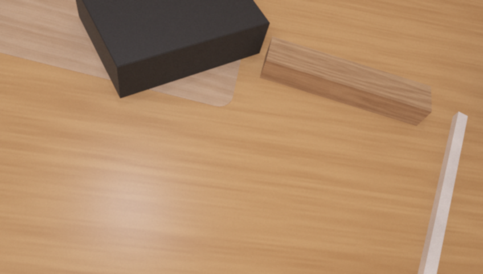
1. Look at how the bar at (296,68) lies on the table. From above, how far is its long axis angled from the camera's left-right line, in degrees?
13 degrees.
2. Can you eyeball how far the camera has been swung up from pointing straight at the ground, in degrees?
32 degrees.
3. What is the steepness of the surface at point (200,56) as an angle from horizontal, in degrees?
90 degrees.
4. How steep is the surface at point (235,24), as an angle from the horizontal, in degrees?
0 degrees.
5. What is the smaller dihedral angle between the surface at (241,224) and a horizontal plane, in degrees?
0 degrees.
